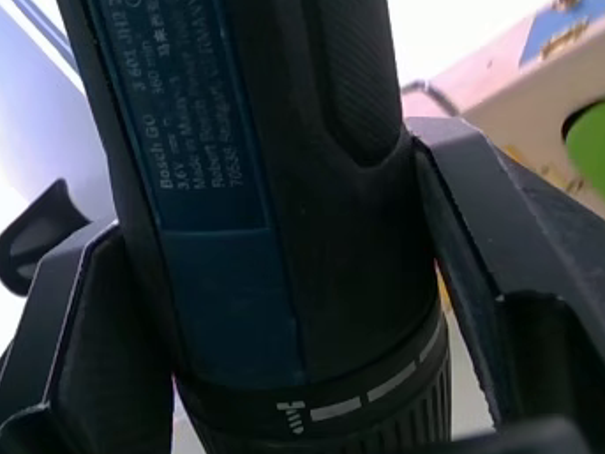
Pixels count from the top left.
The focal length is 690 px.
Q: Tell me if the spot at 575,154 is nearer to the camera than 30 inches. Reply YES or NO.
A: YES
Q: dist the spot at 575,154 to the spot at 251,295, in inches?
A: approx. 14.7 inches
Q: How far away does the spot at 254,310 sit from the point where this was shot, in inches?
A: approx. 3.0 inches
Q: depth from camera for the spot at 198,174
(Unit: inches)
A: approx. 2.7 inches
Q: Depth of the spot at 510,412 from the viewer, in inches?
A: approx. 2.6 inches
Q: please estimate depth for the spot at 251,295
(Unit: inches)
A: approx. 2.9 inches
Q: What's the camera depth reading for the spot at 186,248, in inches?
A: approx. 2.9 inches
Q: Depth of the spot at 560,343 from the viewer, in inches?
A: approx. 2.5 inches
